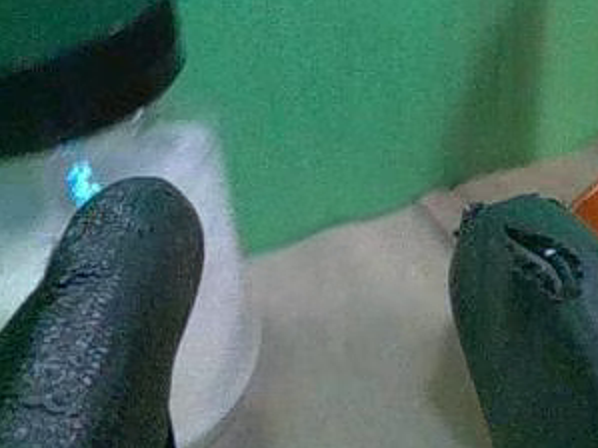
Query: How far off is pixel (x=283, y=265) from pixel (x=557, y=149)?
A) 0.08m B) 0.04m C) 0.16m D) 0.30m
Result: C
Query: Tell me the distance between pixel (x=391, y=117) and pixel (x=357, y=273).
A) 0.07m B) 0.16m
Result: A
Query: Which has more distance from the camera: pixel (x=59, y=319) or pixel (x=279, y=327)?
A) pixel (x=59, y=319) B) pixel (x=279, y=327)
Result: B
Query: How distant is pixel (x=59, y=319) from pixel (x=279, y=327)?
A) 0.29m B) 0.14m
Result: A
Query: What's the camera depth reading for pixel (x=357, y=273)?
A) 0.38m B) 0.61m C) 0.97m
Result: A
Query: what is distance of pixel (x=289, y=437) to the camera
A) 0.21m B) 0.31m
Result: B
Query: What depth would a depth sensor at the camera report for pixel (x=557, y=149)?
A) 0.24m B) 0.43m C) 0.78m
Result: B
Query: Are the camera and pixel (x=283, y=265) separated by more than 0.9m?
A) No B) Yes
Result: A
